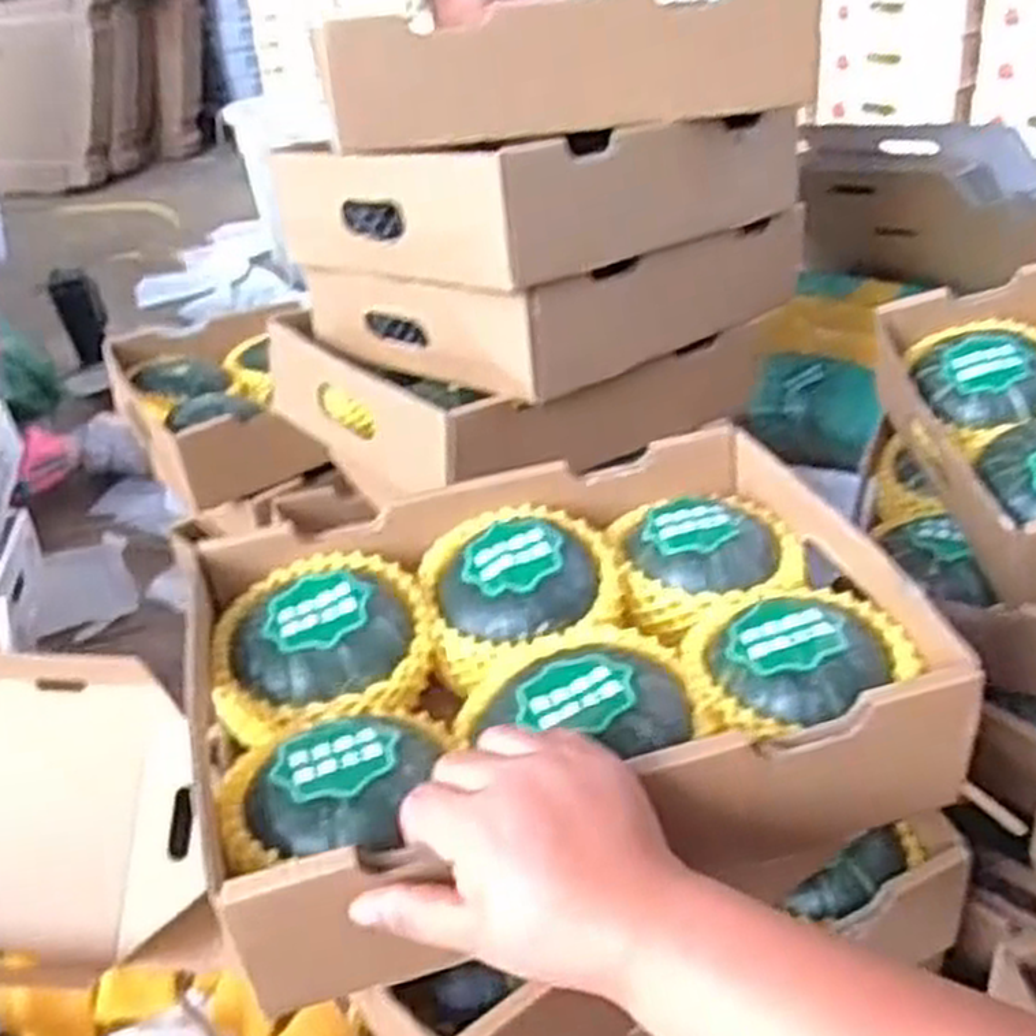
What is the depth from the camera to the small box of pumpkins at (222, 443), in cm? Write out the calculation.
Edge pixels: (103, 352), (296, 310)
Physical size parallel to the image plane ≈ 20.6 cm
Size in pixels = √((296 − 103)² + (352 − 310)²) = 198 px
Focal length ≈ 1090 px
Depth = focal length × physical size / size in pixels = 1090 × 20.6 / 198 = 113.4 cm
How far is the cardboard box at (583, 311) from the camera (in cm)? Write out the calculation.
Edge pixels: (313, 330), (802, 264)
Physical size parallel to the image plane ≈ 41.2 cm
Size in pixels = √((802 − 313)² + (330 − 264)²) = 493 px
Depth = focal length × physical size / size in pixels = 1090 × 41.2 / 493 = 91.1 cm
